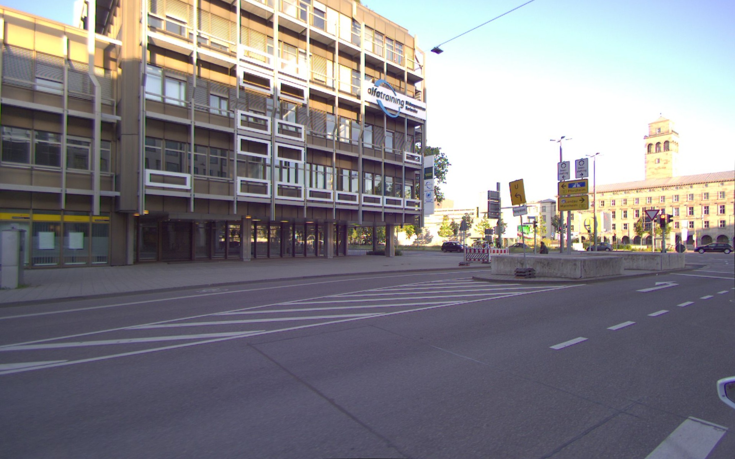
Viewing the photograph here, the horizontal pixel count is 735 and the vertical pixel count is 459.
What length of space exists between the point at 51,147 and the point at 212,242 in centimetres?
1282

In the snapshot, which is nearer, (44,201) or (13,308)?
(13,308)

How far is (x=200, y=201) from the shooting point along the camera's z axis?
22.8 m

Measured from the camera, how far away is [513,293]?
9.70 m

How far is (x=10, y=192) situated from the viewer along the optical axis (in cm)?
1908

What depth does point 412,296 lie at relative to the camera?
9.27 m

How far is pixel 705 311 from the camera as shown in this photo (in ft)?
25.3

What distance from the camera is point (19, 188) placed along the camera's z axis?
19.3m

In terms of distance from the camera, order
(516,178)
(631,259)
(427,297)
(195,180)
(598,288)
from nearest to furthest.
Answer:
(427,297), (598,288), (516,178), (631,259), (195,180)

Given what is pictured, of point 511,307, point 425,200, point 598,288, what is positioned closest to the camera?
point 511,307

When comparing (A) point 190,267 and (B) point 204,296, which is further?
(A) point 190,267

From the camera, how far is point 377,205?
102 feet

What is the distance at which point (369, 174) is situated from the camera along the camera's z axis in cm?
3248

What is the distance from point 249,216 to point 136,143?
8.96 m

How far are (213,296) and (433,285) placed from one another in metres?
6.31

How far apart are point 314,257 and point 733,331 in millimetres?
25639

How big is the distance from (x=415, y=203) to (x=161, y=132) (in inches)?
902

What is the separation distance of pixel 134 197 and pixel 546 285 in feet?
67.7

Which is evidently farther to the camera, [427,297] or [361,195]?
[361,195]

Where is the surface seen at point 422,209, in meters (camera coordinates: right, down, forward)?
(4.77, -1.97, 34.56)

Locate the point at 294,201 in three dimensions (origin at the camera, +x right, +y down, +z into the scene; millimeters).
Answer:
(-5208, -2009, 25893)

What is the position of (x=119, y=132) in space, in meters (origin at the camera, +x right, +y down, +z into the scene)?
(-13.58, -5.19, 20.42)

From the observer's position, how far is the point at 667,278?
46.8 ft
